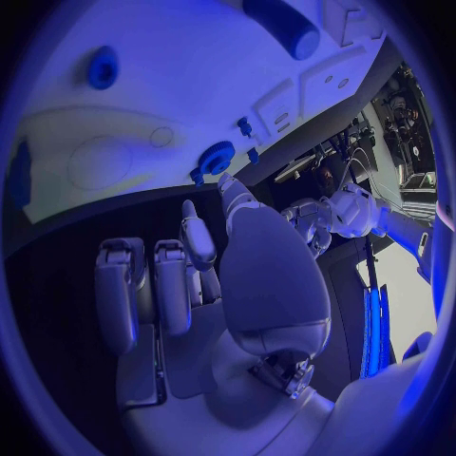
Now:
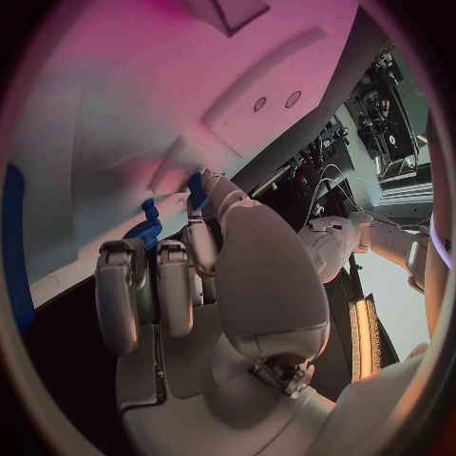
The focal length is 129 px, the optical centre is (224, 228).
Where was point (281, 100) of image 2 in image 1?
[335, 83]
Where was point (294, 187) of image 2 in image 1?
[316, 179]
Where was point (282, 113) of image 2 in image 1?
[332, 92]
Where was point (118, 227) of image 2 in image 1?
[215, 131]
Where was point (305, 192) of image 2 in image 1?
[327, 185]
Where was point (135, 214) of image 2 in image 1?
[232, 126]
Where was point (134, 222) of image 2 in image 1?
[224, 136]
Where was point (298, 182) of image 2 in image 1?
[321, 175]
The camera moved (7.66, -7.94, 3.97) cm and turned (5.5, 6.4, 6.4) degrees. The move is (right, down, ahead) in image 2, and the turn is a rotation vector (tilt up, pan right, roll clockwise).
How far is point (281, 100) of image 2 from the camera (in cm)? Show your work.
In image 1: (335, 83)
Lens distortion: too large to triangulate
Estimated depth ~ 8.8 cm
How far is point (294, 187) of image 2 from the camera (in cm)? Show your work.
In image 1: (316, 179)
Lens distortion: too large to triangulate
Estimated depth ~ 174.6 cm
